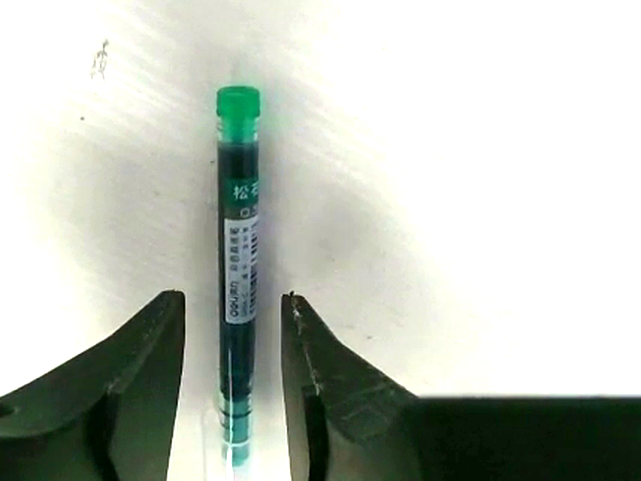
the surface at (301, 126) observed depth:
13.6 cm
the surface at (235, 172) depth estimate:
13.1 cm
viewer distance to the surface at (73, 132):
13.3 cm
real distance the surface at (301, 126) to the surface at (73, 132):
5.4 cm
